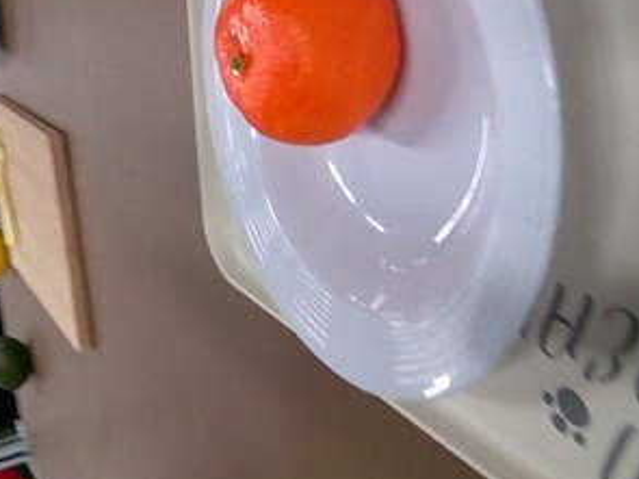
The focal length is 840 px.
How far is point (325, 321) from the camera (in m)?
0.386
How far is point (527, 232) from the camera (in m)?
0.261
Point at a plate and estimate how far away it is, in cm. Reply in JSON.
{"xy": [401, 237], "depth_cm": 35.6}
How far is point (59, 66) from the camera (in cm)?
80.0
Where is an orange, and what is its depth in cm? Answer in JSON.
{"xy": [310, 35], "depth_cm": 29.6}
